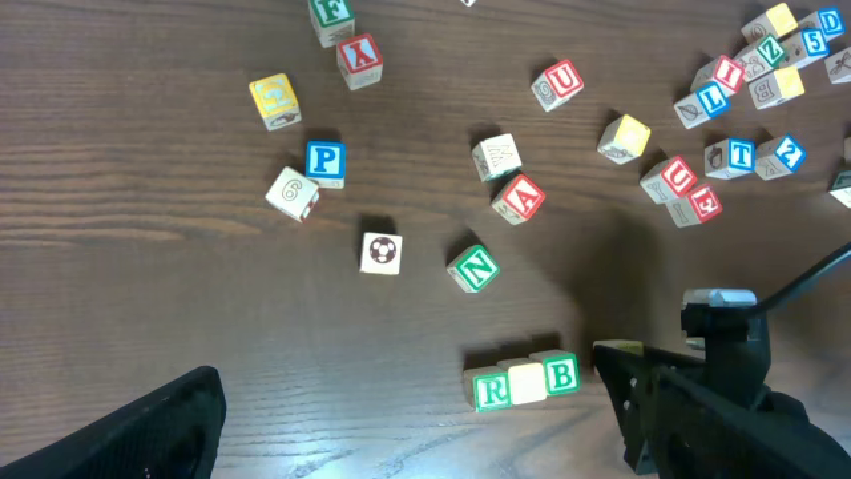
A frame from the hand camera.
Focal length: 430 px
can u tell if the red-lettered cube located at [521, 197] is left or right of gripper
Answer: Right, judging by the image.
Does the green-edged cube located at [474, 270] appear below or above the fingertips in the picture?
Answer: In the picture, the green-edged cube located at [474, 270] is above the fingertips.
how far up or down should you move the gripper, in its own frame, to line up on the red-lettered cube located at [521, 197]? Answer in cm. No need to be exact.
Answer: The gripper should go 6 centimeters down.
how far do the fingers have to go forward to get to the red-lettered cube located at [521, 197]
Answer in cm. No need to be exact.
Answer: Around 28 centimeters to go.
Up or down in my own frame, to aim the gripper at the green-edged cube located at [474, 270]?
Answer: It's down.
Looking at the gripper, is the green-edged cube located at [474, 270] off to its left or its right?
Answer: I'm going with right.
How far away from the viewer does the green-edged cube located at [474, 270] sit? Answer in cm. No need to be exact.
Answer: Estimated at 35 centimeters.
